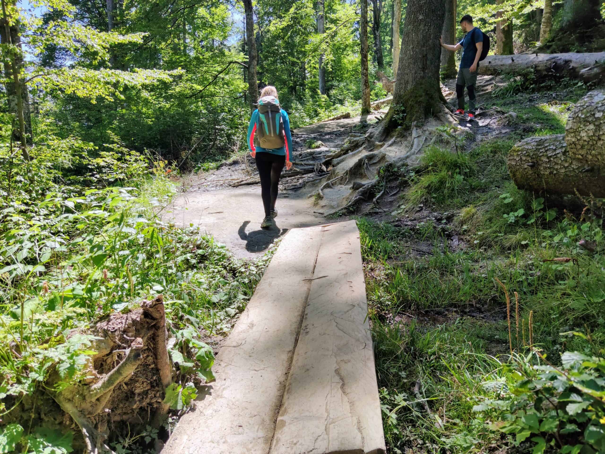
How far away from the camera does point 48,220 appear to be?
12.7ft

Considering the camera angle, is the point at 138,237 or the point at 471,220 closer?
the point at 138,237

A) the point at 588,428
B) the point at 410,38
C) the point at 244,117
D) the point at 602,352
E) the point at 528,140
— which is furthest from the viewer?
the point at 244,117

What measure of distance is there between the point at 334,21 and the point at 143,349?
82.7 feet

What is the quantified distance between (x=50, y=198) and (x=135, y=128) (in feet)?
41.7

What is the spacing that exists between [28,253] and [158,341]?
1531 millimetres

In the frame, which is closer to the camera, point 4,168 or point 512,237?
point 512,237

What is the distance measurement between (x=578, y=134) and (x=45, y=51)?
30.8 feet

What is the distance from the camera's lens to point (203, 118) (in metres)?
16.3

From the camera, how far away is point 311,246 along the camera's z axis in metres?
4.77

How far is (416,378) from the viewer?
2.62 meters

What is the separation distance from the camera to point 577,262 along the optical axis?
3.28 meters

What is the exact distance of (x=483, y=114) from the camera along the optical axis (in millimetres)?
8898

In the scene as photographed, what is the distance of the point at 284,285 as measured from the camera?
12.3 feet

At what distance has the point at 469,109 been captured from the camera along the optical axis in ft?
30.5

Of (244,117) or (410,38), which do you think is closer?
(410,38)

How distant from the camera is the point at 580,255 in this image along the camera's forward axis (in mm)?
3510

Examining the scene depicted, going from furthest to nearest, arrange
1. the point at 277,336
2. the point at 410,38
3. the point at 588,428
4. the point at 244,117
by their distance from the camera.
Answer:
the point at 244,117
the point at 410,38
the point at 277,336
the point at 588,428

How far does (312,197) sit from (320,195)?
1.55ft

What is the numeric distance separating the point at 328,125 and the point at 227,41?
27425 mm

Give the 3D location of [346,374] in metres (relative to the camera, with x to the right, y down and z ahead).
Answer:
(0.28, 0.93, 2.33)

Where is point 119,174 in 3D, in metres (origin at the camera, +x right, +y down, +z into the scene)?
(-3.48, -1.00, 7.06)

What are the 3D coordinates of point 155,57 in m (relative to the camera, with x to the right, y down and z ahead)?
(-6.96, -7.99, 17.52)
